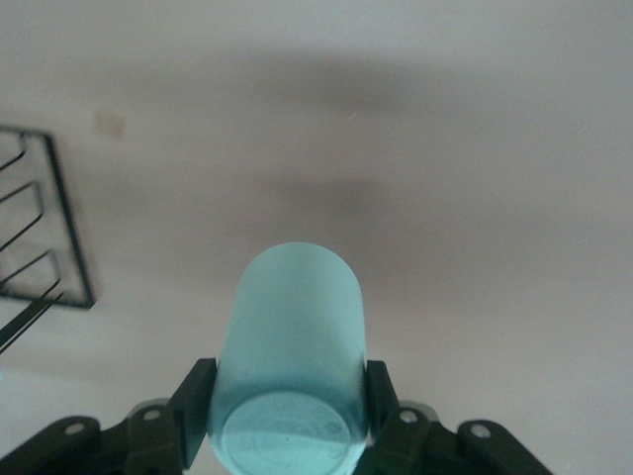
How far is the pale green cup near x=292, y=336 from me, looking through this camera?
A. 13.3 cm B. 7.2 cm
A.
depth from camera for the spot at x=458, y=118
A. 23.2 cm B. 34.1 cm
B.
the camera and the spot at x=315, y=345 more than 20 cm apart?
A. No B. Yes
A.
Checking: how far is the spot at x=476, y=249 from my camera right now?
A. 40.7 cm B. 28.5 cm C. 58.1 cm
A.
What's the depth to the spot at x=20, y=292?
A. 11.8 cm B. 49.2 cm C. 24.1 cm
B.
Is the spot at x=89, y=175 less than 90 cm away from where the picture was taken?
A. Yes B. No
A.
